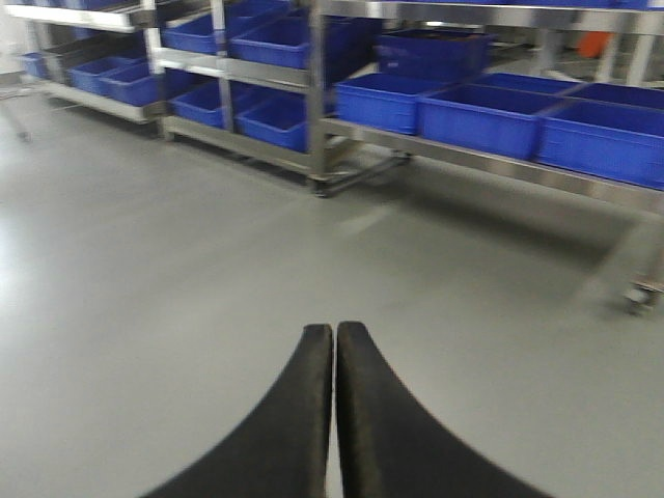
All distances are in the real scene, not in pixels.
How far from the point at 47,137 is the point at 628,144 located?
3371 millimetres

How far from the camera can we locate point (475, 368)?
143.9 centimetres

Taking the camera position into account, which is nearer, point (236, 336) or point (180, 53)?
point (236, 336)

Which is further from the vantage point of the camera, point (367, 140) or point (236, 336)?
point (367, 140)

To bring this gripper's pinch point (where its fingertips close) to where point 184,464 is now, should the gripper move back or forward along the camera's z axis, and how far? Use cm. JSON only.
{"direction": "forward", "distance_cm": 107.7}

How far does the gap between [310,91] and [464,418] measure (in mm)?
1606

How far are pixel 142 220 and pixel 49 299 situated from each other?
615mm

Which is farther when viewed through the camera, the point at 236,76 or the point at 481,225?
the point at 236,76

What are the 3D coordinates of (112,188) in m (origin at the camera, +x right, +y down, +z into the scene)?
(-1.135, -0.232, 2.670)

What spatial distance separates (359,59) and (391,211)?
79.8 centimetres

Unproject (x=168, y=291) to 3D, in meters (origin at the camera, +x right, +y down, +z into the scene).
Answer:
(-0.581, 0.206, 1.830)

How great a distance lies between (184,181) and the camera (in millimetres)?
2753

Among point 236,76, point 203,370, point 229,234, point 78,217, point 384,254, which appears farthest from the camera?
point 236,76

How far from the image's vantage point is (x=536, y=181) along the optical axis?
1759 mm

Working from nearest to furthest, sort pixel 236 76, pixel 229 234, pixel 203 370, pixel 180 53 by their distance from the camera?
pixel 203 370 → pixel 229 234 → pixel 236 76 → pixel 180 53

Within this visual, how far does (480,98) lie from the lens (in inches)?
87.25

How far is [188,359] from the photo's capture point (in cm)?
151.0

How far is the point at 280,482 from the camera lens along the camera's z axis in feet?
0.198

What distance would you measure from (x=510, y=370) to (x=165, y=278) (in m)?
1.226

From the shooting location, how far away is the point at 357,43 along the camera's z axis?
2518mm

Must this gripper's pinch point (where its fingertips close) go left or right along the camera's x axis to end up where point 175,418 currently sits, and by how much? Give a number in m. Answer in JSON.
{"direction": "left", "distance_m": 0.398}

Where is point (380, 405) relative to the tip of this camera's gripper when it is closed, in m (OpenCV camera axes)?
(0.007, -0.003, -0.039)

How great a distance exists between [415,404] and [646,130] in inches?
82.18

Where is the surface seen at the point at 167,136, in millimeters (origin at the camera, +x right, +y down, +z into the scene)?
(-1073, -631, 3363)

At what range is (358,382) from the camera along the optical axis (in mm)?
89

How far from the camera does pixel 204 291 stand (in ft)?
5.984

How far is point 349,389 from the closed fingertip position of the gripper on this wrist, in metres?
0.031
